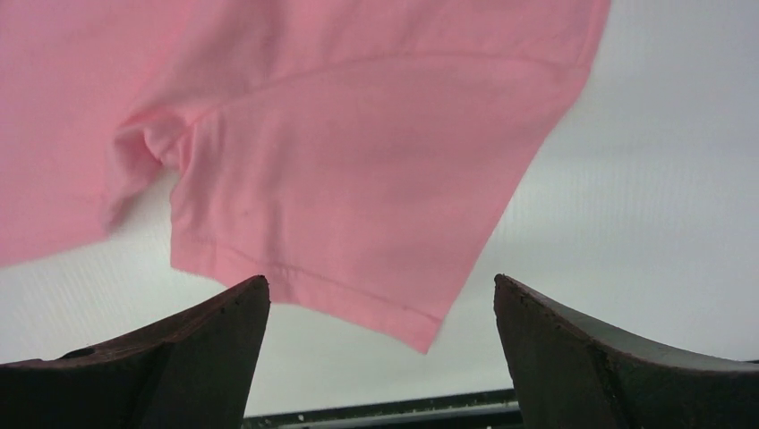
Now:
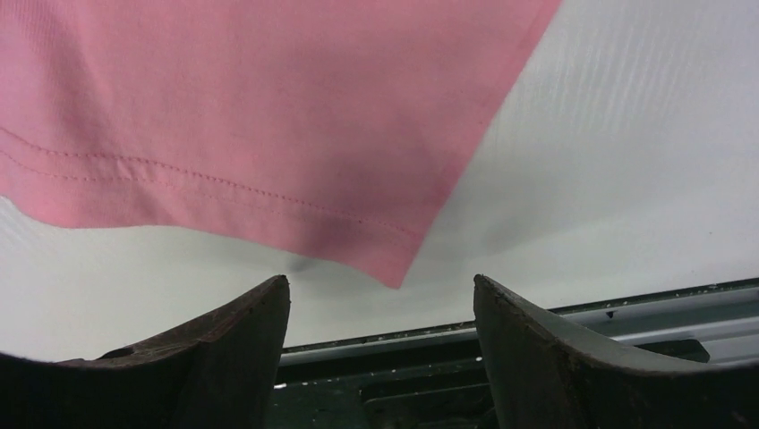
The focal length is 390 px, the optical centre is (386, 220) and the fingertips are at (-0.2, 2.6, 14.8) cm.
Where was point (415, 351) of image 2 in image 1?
[439, 422]
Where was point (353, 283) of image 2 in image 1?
[396, 355]
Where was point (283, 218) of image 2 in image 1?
[359, 304]
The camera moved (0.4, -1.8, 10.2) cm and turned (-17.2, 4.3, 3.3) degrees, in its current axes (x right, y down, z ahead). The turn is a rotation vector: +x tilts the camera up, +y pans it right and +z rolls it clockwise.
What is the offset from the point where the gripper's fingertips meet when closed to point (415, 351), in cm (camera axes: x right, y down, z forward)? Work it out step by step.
Match in image 1: (439, 422)
Lens distortion: small
Without the rotation = (439, 422) rotated by (17.2, -4.3, -3.3) degrees = (413, 287)
Disparity in y = 287 − 351 = -64 px
Pixels from centre = 287 − 220 = 67 px
Depth = (focal length × move down − pixels from centre × move ahead) / disparity = (390 × (-1.8) − 67 × 10.2) / (-64) = (-702 − 683.4) / (-64) = -1385.4 / (-64) = 21.6 cm
Right of the camera = (x − centre x) × depth / focal length = (415 − 386) × 21.6 / 390 = 1.6 cm
Down from the camera = (y − centre y) × depth / focal length = (351 − 220) × 21.6 / 390 = 7.3 cm
From the fingertips = (right, down, depth) − fingertips = (1.6, 7.3, 21.6) − (-0.2, 2.6, 14.8) = (1.8, 4.7, 6.8) cm
Would closing now pinch that exact spot? no
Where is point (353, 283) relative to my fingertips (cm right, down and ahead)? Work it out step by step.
Match in image 1: (396, 355)
Lens distortion: small
Without the rotation = (396, 355) rotated by (17.2, -4.3, -3.3) degrees = (371, 233)
Disparity in y = 233 − 283 = -50 px
Pixels from centre = 233 − 220 = 13 px
Depth = (focal length × move down − pixels from centre × move ahead) / disparity = (390 × (-1.8) − 13 × 10.2) / (-50) = (-702 − 132.6) / (-50) = -834.6 / (-50) = 16.7 cm
Right of the camera = (x − centre x) × depth / focal length = (353 − 386) × 16.7 / 390 = -1.4 cm
Down from the camera = (y − centre y) × depth / focal length = (283 − 220) × 16.7 / 390 = 2.7 cm
From the fingertips = (right, down, depth) − fingertips = (-1.4, 2.7, 16.7) − (-0.2, 2.6, 14.8) = (-1.2, 0.1, 1.9) cm
Would closing now pinch that exact spot? maybe
